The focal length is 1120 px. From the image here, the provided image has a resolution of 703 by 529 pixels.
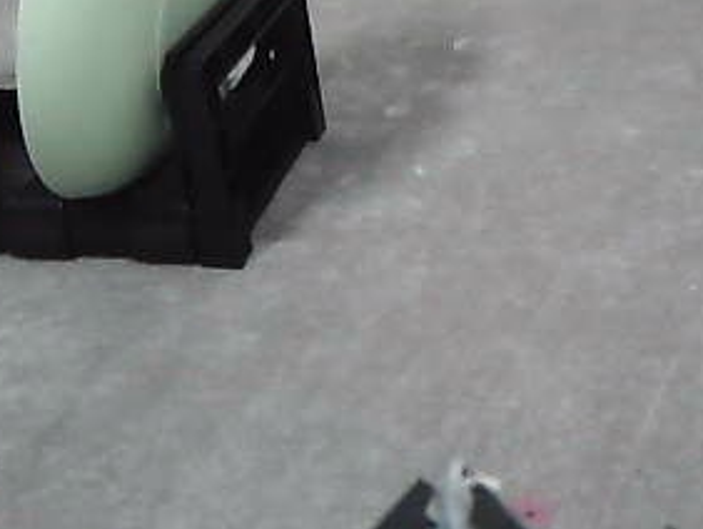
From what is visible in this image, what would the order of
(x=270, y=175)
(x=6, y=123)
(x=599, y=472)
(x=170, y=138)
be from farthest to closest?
1. (x=6, y=123)
2. (x=270, y=175)
3. (x=170, y=138)
4. (x=599, y=472)

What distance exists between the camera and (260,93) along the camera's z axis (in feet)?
1.449

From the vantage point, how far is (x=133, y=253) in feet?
1.397

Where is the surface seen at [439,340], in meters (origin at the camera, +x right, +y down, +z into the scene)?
(0.029, 0.025, 0.362)

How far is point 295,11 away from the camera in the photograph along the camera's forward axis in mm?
466

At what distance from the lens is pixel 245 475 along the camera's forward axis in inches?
12.55

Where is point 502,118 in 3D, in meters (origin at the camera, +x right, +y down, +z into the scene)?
(0.067, -0.065, 0.496)

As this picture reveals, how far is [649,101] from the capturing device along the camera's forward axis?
0.494 m

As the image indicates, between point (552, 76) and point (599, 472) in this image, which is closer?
point (599, 472)

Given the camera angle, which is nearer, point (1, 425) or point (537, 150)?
point (1, 425)

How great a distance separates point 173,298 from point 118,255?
4.0cm

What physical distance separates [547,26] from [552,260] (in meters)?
0.230

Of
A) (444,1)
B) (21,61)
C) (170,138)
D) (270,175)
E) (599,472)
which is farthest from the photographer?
(444,1)

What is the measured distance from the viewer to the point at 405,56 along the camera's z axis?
1.874 feet

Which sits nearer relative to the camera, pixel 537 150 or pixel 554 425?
pixel 554 425

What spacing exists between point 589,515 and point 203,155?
189 mm

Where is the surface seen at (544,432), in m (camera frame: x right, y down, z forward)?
(0.055, 0.048, 0.318)

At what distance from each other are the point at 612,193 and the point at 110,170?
0.608ft

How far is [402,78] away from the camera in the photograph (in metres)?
0.547

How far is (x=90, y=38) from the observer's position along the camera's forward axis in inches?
13.84

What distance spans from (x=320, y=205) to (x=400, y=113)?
87 mm

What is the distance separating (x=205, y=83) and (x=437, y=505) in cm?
28.7

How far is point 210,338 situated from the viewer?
37.9cm
